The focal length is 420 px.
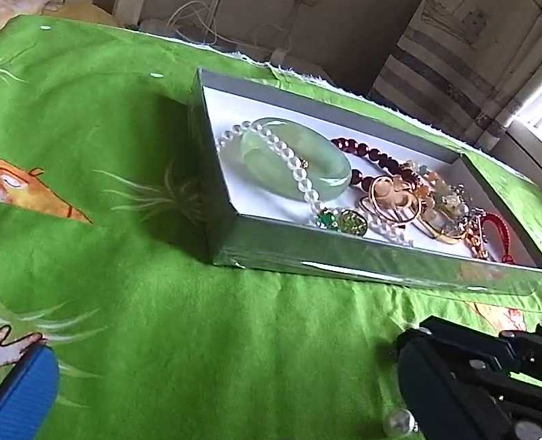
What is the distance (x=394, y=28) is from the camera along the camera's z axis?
43.76 inches

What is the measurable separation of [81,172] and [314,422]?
16.9 cm

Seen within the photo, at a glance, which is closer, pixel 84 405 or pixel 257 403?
pixel 84 405

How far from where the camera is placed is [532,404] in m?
0.123

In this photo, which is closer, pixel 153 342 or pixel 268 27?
pixel 153 342

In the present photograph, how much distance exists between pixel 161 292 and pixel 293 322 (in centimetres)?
6.2

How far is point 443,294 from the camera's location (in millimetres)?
258

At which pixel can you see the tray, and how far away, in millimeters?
[367,259], 216 millimeters

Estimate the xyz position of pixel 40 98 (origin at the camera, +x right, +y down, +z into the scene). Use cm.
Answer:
(-15.5, -8.5, 24.5)

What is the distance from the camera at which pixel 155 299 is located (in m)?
0.168

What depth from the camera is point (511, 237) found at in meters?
0.344

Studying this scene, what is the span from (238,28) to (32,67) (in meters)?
0.872

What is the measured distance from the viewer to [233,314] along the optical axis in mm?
179

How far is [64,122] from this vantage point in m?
0.234

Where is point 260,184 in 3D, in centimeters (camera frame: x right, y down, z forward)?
(-0.6, -2.2, 26.0)

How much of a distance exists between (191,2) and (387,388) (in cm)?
102.3

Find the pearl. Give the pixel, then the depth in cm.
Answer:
(397,424), 15.7 cm

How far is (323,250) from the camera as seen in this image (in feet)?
0.668

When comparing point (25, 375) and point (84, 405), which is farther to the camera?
point (84, 405)
